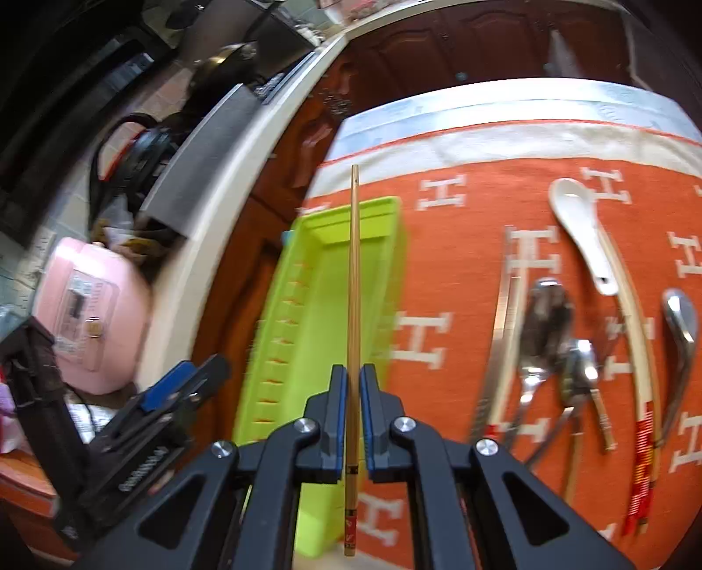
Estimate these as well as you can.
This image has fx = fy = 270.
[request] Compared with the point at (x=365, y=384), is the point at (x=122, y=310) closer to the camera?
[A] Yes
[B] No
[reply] B
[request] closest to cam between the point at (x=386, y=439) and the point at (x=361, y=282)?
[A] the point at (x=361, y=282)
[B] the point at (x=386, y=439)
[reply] B
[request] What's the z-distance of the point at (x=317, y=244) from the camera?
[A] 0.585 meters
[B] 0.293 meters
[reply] B
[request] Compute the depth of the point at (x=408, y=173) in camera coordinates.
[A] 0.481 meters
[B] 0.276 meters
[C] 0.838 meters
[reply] B
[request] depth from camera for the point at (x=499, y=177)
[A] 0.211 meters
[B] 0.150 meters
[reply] A
